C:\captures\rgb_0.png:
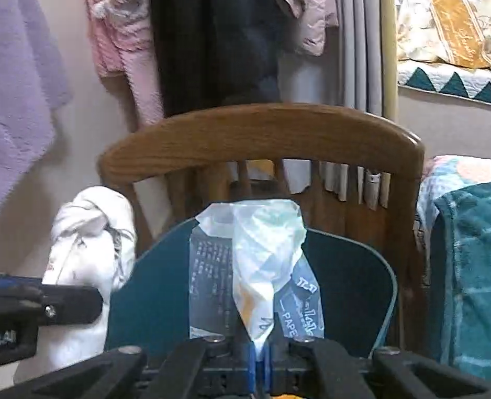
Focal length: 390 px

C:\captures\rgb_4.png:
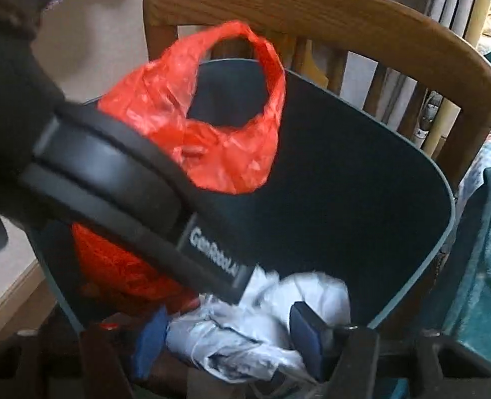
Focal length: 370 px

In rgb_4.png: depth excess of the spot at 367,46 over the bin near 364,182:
0.12 meters
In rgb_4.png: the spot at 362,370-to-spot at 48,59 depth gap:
0.62 meters
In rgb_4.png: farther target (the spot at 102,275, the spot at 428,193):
The spot at 428,193
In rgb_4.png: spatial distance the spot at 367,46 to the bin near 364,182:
0.21 meters
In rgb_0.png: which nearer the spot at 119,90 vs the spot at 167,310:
The spot at 167,310
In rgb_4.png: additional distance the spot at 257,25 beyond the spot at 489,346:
0.13 meters
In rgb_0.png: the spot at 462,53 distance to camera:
1.25 meters
